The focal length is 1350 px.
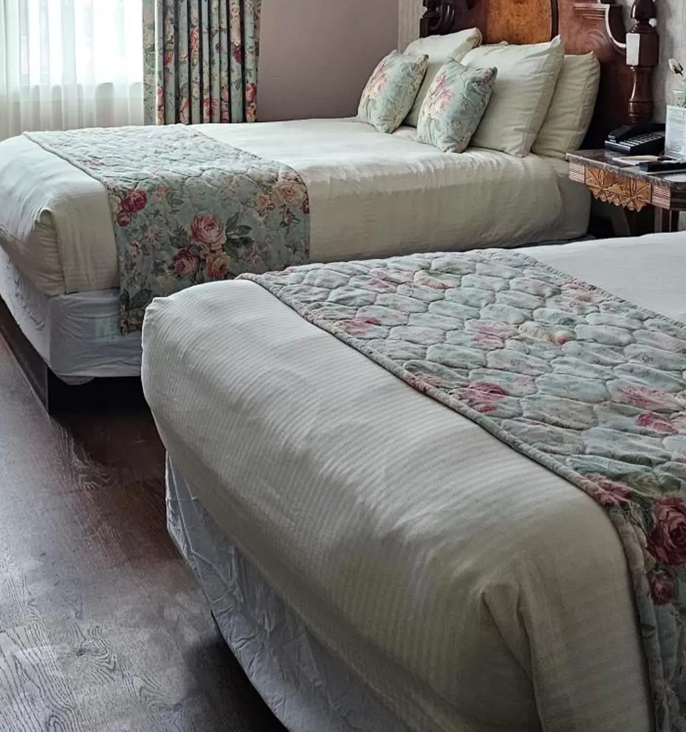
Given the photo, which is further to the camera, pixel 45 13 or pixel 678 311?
pixel 45 13

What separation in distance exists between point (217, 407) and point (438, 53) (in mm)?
3556

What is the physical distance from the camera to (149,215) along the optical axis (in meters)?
4.19

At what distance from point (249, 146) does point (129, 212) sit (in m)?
0.99

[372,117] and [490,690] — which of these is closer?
[490,690]

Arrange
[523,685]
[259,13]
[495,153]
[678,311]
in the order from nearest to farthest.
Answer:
1. [523,685]
2. [678,311]
3. [495,153]
4. [259,13]

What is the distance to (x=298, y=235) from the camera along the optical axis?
440cm

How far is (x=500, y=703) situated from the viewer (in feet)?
5.51

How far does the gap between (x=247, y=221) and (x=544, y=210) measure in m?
1.13

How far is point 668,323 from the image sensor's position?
8.55 feet

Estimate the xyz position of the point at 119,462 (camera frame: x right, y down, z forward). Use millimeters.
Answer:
(-635, 274, 3844)

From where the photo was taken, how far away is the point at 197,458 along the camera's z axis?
8.19ft

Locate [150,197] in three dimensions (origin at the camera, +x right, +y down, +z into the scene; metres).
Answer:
(-0.60, -0.53, 4.21)

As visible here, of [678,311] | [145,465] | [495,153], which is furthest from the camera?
[495,153]

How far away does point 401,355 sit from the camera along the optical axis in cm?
238

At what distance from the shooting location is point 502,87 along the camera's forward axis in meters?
5.03

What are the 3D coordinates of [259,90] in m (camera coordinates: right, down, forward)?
(-0.39, -1.28, 6.26)

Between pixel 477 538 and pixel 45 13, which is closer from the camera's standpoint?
pixel 477 538

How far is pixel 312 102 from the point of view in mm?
6402

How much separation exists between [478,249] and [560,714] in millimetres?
2891

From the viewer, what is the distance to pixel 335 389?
2.25 meters

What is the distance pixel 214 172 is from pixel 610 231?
1582mm

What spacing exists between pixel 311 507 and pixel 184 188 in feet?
7.91
